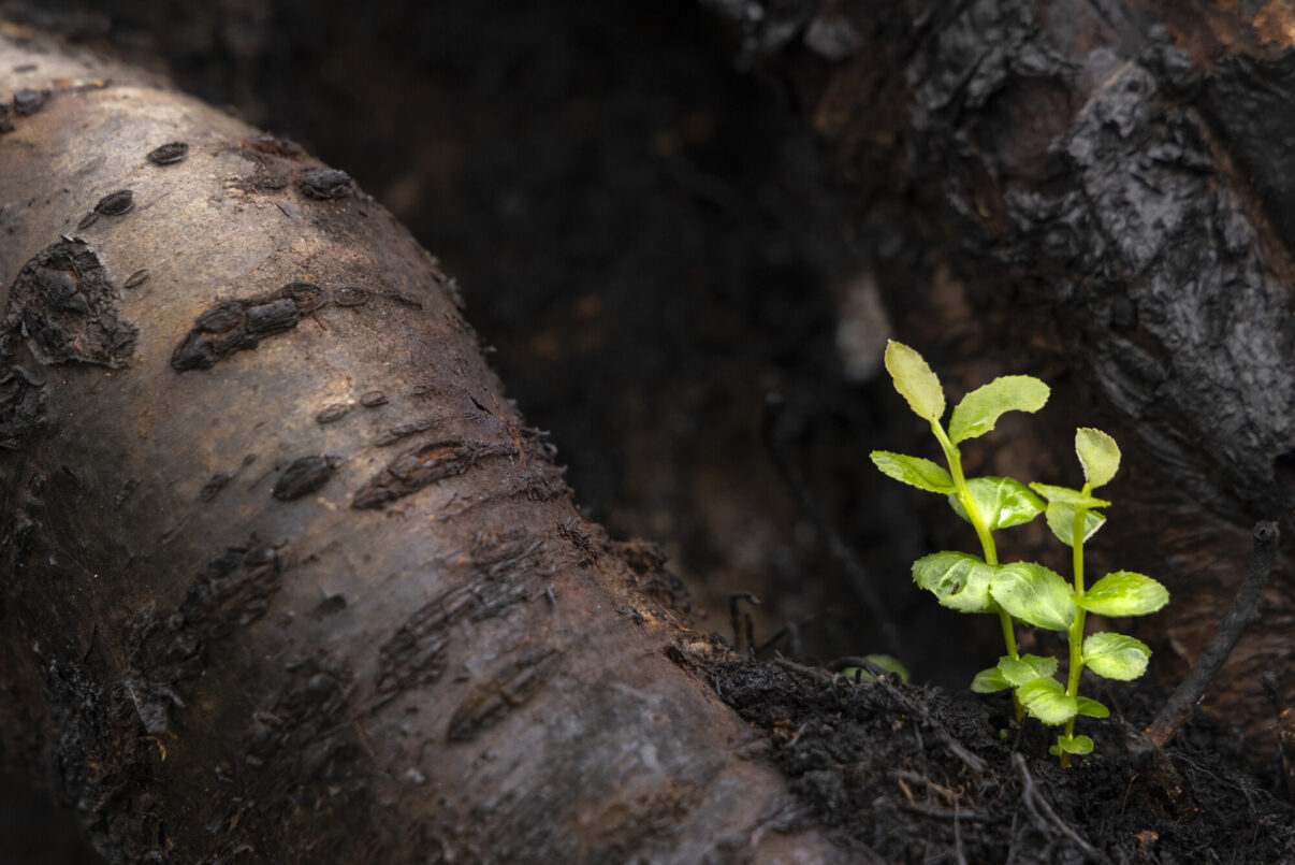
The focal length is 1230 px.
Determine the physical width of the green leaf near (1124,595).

0.007 m

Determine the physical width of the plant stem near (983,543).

0.002 m

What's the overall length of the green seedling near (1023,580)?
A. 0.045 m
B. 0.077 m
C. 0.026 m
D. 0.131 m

B

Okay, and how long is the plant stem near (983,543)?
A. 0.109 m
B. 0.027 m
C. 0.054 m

C

